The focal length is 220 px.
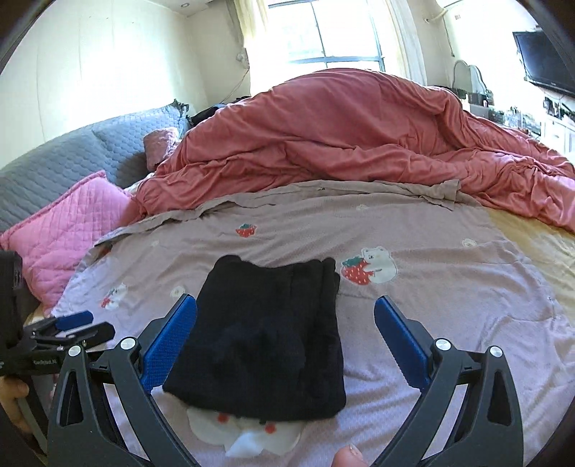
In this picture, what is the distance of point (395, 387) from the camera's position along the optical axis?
0.576 ft

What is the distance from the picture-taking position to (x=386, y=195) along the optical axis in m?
0.51

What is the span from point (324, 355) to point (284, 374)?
0.05 metres

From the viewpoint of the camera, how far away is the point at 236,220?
1.930 feet

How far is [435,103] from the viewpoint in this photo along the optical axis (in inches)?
19.25

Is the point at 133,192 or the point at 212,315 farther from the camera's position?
the point at 133,192

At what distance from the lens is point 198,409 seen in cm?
19.0

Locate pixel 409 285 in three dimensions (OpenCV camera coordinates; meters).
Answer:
(0.187, 0.074, 0.288)

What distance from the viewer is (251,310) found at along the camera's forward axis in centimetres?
26.4

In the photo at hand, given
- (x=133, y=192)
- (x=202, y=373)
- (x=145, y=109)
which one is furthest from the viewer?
(x=145, y=109)

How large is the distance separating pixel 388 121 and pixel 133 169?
53.44 inches

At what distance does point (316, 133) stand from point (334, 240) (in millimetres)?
351

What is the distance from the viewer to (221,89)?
229.9 cm

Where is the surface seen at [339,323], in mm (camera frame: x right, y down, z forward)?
(73, 116, 272)

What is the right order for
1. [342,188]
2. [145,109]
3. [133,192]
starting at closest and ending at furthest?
[342,188]
[133,192]
[145,109]

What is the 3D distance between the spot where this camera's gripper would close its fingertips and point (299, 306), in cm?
12.9

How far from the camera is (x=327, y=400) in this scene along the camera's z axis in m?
0.16

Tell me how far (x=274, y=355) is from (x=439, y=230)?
1.300 ft

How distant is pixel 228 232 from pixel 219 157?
0.30 metres

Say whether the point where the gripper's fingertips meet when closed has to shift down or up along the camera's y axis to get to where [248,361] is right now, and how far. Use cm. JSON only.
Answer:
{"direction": "down", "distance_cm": 9.5}

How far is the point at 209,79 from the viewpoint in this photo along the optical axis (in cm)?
222.1

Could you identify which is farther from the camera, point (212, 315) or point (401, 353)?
point (212, 315)

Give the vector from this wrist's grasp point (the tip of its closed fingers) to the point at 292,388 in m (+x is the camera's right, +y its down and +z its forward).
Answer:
(0.005, 0.095, 0.030)

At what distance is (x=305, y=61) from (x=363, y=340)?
3425 millimetres

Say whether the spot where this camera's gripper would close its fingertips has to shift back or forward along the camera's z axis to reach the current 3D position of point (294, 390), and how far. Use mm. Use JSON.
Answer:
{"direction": "forward", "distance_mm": 28}

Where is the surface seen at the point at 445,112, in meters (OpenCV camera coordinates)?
(0.527, -0.409, 0.493)

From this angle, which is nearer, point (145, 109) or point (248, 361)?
point (248, 361)
